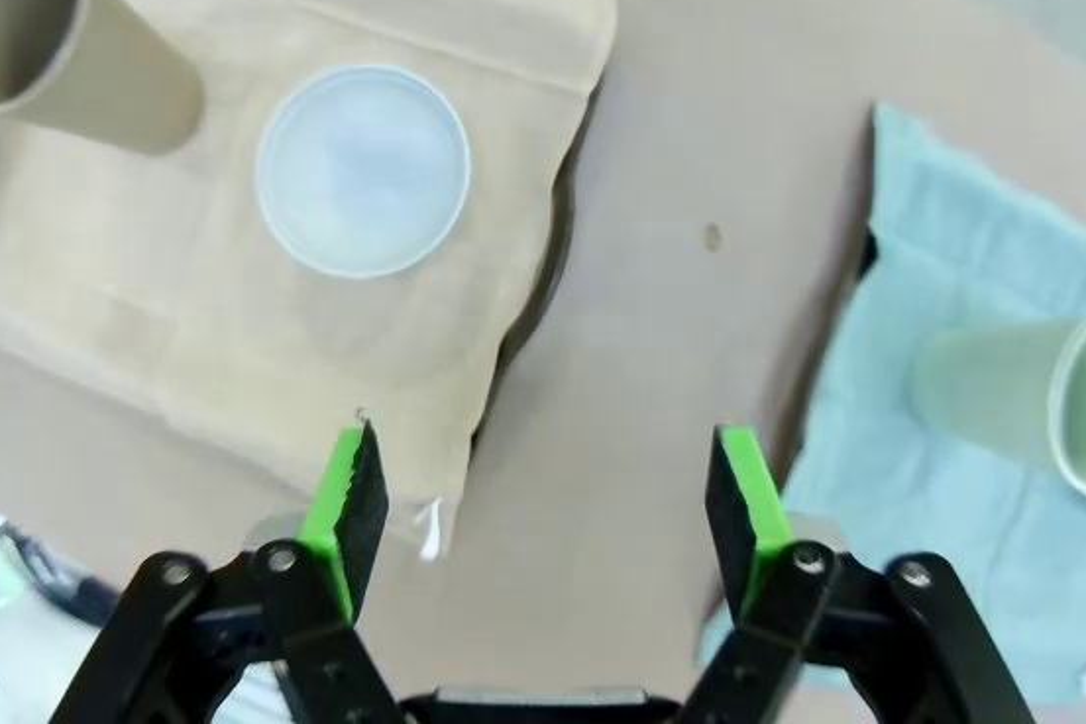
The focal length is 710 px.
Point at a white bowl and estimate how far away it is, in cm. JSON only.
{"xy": [364, 171], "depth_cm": 39.9}
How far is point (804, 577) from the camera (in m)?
0.10
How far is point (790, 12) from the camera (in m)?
0.42
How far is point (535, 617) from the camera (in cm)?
40.6
